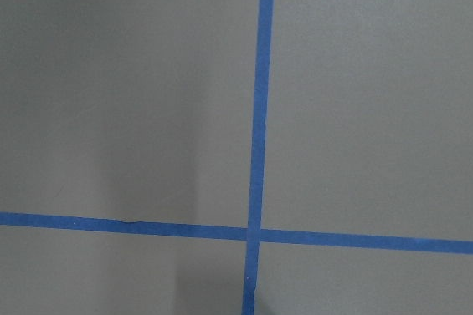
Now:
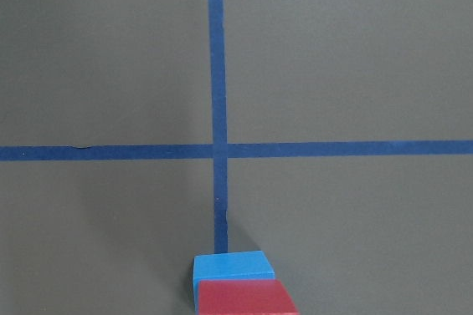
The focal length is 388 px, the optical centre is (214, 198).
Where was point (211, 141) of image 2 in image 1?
[246, 225]
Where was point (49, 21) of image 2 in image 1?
[109, 108]
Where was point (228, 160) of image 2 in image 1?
[261, 243]
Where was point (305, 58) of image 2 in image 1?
[339, 158]
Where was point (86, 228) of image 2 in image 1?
[124, 294]
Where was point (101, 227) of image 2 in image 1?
[138, 295]
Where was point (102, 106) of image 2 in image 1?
[149, 187]
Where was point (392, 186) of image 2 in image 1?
[412, 279]
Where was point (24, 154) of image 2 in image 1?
[75, 224]
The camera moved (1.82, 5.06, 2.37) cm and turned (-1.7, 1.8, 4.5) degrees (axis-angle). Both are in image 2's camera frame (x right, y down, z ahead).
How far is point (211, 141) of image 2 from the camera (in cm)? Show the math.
In image 1: (246, 225)
Lens distortion: small
Corrected for the turn = (246, 225) rotated by (1.7, -1.8, -4.5) degrees = (235, 211)
Disparity in y = 211 - 141 = 70 px
Pixels from centre = 211 - 198 = 13 px
Depth = (focal length · move down - pixels from centre · move ahead) / disparity = (388 · 5.06 - 13 · 2.37) / 70 = (1963.28 - 30.81) / 70 = 1932.47 / 70 = 27.6 cm
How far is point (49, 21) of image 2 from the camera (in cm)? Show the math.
In image 1: (109, 108)
Lens distortion: small
Corrected for the turn = (109, 108) rotated by (1.7, -1.8, -4.5) degrees = (88, 104)
Disparity in y = 104 - 21 = 83 px
Pixels from centre = 104 - 198 = -94 px
Depth = (focal length · move down - pixels from centre · move ahead) / disparity = (388 · 5.06 - (-94) · 2.37) / 83 = (1963.28 - (-222.78)) / 83 = 2186.06 / 83 = 26.3 cm
